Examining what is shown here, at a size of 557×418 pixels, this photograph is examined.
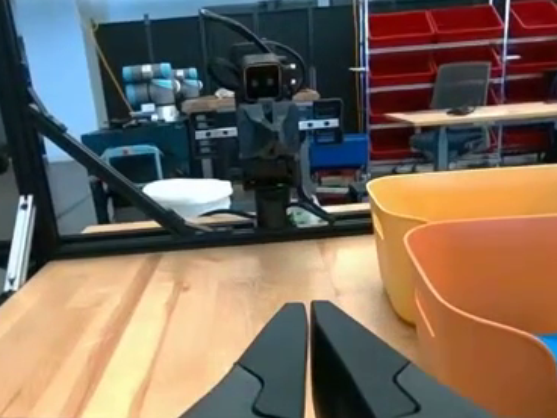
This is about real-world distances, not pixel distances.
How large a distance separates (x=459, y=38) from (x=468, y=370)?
164.21 inches

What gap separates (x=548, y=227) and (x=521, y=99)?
411.0 centimetres

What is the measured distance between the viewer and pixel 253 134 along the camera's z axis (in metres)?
0.576

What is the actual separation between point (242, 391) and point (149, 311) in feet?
1.710

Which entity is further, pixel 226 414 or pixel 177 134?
pixel 177 134

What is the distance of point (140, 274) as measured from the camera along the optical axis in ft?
2.182

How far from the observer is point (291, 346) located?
0.265ft

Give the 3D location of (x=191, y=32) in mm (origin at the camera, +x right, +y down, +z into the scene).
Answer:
(-792, -1585, 4506)

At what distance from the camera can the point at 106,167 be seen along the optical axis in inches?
28.70

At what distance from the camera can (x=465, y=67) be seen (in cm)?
360.8

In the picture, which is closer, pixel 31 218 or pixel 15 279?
pixel 15 279

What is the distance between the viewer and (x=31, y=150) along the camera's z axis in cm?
70.8

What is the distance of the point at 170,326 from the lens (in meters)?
0.516

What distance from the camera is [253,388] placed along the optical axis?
0.066 metres

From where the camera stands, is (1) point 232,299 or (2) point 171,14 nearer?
(1) point 232,299

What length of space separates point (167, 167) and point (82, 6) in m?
2.871

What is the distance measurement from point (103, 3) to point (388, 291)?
16.174 ft

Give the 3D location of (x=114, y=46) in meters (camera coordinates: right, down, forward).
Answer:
(-1.496, -1.471, 4.490)

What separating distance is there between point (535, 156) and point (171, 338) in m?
4.027

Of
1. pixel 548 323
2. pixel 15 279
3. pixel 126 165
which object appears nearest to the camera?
pixel 548 323

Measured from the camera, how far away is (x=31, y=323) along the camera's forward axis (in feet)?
1.781

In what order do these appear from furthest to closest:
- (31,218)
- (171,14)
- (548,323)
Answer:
1. (171,14)
2. (31,218)
3. (548,323)

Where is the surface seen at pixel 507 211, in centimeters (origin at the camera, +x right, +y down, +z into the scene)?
(26.5, 0.3, 58.1)
